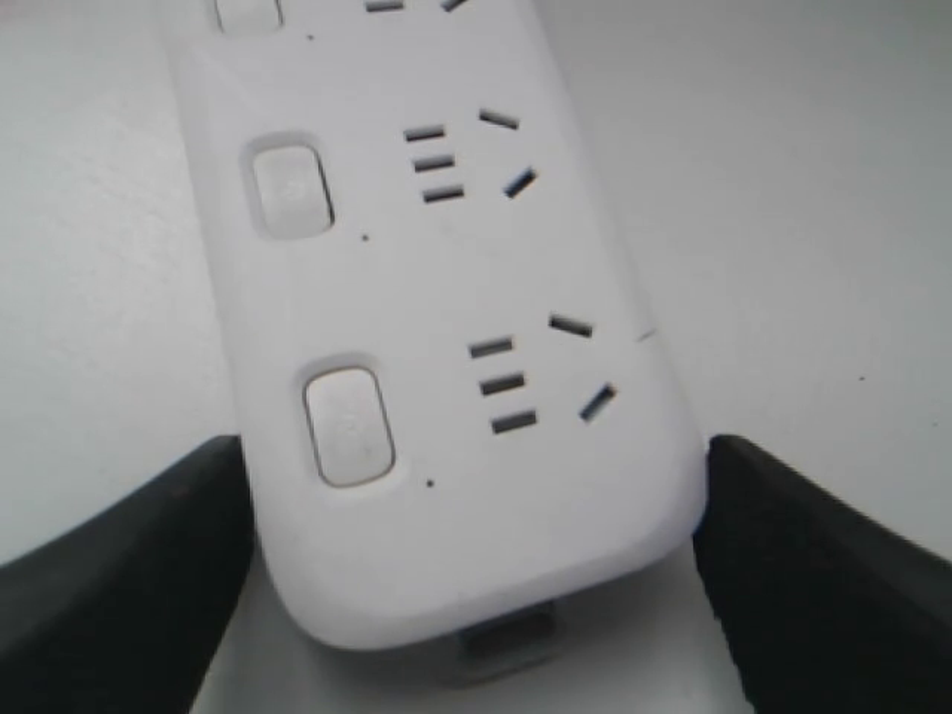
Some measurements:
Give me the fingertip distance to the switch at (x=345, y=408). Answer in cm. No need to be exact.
About 3 cm

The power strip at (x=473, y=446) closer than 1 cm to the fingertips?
No

